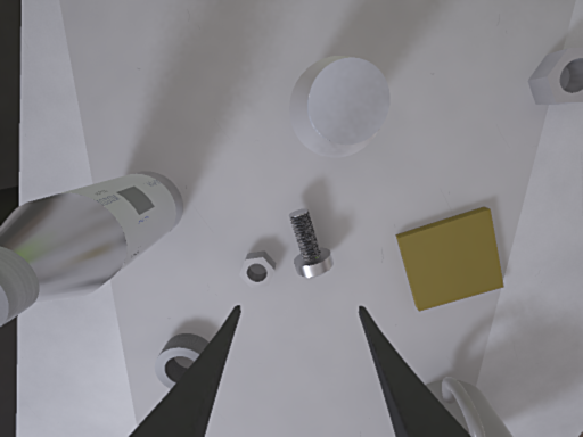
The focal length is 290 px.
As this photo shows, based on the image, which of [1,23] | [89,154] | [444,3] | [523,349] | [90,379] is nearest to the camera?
[444,3]

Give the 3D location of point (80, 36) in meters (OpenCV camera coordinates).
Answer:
(-0.146, -0.126, 0.202)

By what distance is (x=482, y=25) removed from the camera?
195 mm

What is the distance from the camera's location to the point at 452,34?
19.7 centimetres

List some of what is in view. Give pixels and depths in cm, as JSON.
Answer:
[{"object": "bolt", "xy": [309, 247], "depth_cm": 22.2}, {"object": "tile", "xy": [451, 258], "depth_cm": 23.6}, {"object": "bottle", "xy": [82, 238], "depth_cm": 13.4}, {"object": "nut", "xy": [254, 277], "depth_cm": 24.6}]

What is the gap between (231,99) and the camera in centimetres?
21.2

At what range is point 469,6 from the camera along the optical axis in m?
0.192

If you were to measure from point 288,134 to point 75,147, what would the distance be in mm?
164

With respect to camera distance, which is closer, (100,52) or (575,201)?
(100,52)

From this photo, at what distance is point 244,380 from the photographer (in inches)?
11.30

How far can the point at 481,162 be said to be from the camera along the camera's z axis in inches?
8.71

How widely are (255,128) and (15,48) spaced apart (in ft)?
1.775

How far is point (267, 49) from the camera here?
0.663 feet

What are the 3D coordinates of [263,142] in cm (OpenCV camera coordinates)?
(-2.1, -5.7, 22.0)

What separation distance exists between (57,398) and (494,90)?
1.581 ft

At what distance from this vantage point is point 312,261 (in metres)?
0.222

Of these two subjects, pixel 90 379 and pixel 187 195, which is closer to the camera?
pixel 187 195

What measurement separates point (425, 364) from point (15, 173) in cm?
72.5
